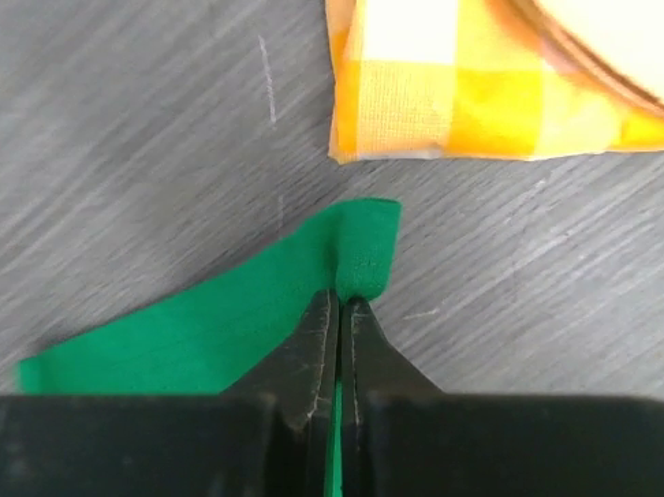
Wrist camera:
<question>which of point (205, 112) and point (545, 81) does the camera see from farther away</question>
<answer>Point (205, 112)</answer>
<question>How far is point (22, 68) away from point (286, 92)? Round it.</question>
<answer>9 cm</answer>
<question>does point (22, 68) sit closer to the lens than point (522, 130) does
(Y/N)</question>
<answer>N</answer>
